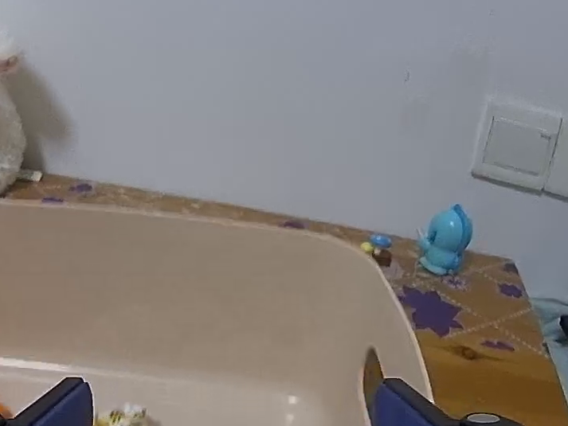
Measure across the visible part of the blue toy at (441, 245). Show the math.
Physical size ≈ 7.3 cm
Edges: (431, 272), (459, 205)
Size in pixels = √((459 − 431)² + (272 − 205)²) = 73 px
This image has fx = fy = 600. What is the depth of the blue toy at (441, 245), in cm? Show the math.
Distance = focal length × physical size ÷ size in pixels = 600 × 7.3 ÷ 73 = 60.0 cm
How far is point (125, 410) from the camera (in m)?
0.335
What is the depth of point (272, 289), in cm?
35.5
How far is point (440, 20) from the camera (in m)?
0.548
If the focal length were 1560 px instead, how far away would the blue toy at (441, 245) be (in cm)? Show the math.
Distance = focal length × physical size ÷ size in pixels = 1560 × 7.3 ÷ 73 = 156.0 cm
